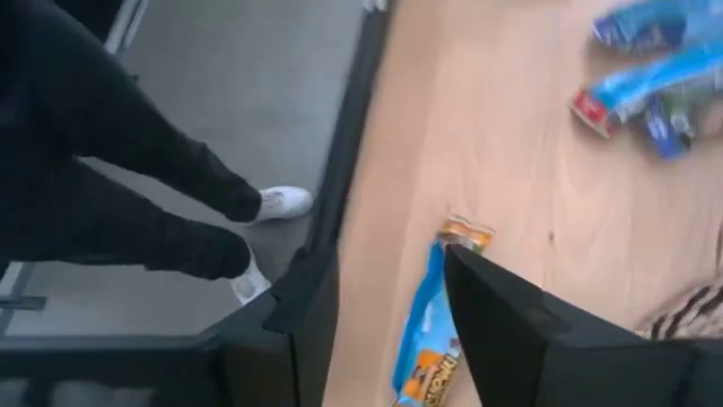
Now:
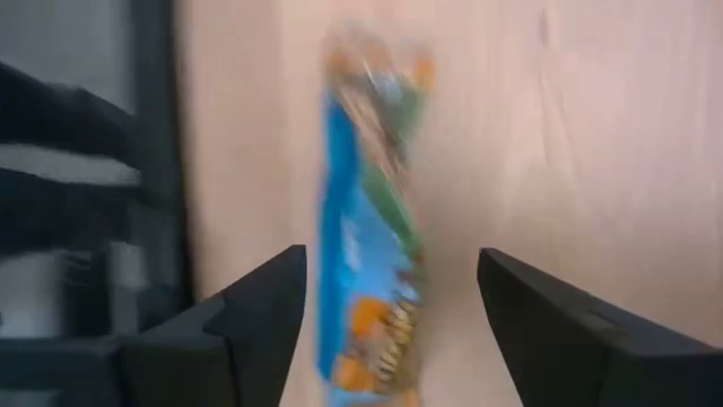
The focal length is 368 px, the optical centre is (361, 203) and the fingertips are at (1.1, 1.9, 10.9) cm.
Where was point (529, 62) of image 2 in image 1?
[540, 251]
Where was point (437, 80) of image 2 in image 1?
[490, 246]
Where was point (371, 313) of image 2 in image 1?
[429, 359]
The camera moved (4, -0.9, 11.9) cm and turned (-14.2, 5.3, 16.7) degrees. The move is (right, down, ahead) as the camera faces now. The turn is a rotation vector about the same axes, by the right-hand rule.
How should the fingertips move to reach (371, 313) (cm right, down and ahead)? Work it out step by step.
Same point in image 1: (429, 359)
Lens distortion: small
With the camera's turn undone = (429, 359) rotated by (14.2, -5.3, -16.7) degrees = (417, 241)
Disparity in y = 241 - 313 = -72 px
Pixels from centre = 241 - 203 = 38 px
Depth = (focal length · move down - pixels from centre · move ahead) / disparity = (368 · (-0.9) - 38 · 11.9) / (-72) = (-331.2 - 452.2) / (-72) = -783.4 / (-72) = 10.9 cm
Right of the camera = (x - centre x) · depth / focal length = (371 - 361) · 10.9 / 368 = 0.3 cm
Down from the camera = (y - centre y) · depth / focal length = (313 - 203) · 10.9 / 368 = 3.3 cm
Offset = (right, down, depth) - fingertips = (0.3, 3.3, 10.9) - (1.1, 1.9, 10.9) = (-0.8, 1.4, 0.0) cm
Would closing now pinch that exact spot? maybe
